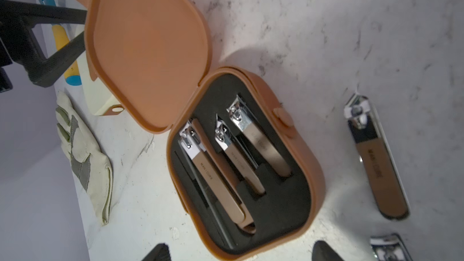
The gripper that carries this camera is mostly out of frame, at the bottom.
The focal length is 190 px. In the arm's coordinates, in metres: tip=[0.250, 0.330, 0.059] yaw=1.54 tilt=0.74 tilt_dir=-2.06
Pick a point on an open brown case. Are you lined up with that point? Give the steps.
Open brown case: pixel (265, 165)
Where the gripper would land if lowered vertically: (272, 225)
Offset right in the image ≈ -0.006 m
Offset up in the image ≈ 0.034 m
Image right, in the arm's axes = (cos(yaw), sin(yaw)) = (cos(1.54), sin(1.54)) = (0.031, 1.000)
Image up, in the arm's axes = (-sin(yaw), cos(yaw)) = (-1.000, 0.031)
Move = offset right × image right + offset up × image up = -0.006 × (0.031, 1.000) + 0.034 × (-1.000, 0.031) = (-0.034, -0.005) m
Goal = tip + move = (0.250, 0.330) + (-0.034, -0.005) = (0.216, 0.325) m
Length of the move = √((-0.034)² + (-0.005)²) = 0.034 m
Lined up (within 0.02 m)? 0.034 ≥ 0.02, so no
